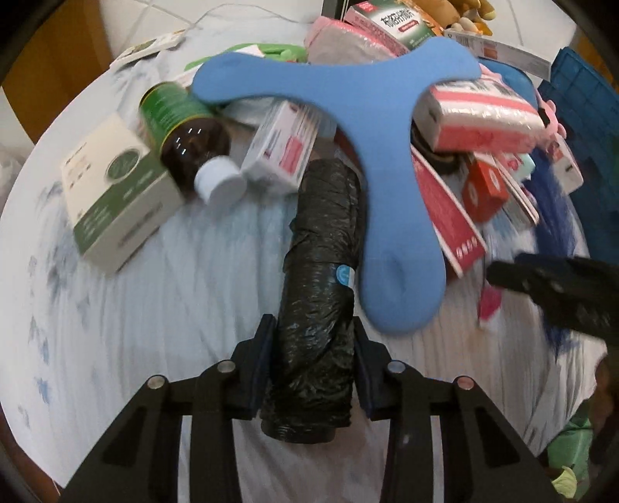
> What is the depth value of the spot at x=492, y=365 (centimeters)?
12.5 centimetres
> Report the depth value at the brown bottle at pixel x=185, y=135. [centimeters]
11.6 centimetres
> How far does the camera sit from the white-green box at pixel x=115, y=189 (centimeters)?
10.6 centimetres
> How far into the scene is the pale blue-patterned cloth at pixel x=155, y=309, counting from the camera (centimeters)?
11.9 centimetres
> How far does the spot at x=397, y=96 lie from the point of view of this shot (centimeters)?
12.1 centimetres
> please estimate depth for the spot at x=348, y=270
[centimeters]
11.0 centimetres
